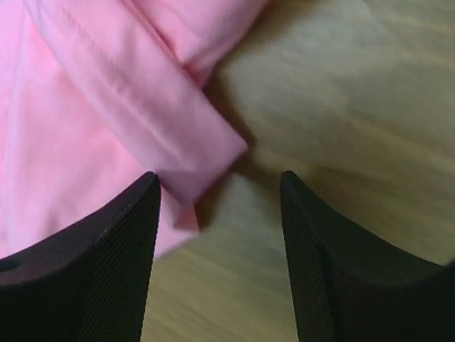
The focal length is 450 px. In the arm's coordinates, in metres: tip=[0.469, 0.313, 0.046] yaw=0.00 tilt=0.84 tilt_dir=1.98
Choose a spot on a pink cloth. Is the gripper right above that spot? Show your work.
Pink cloth: pixel (57, 101)
Where the gripper would land: (243, 169)
Error right in the picture ≈ -0.068 m
Error up in the picture ≈ 0.026 m
Picture right, in the arm's axes = (cos(yaw), sin(yaw)) = (cos(0.00), sin(0.00)) = (1.000, 0.000)
Picture up, in the arm's axes = (-sin(yaw), cos(yaw)) = (0.000, 1.000)
Move = error right * picture right + error up * picture up = -0.068 * (1.000, 0.000) + 0.026 * (0.000, 1.000) = (-0.068, 0.026) m
New position = tip + move = (0.469, 0.313) + (-0.068, 0.026) = (0.401, 0.339) m
Distance to move = sqrt((-0.068)^2 + 0.026^2) = 0.073 m
Lined up (within 0.02 m)? 0.073 >= 0.02, so no
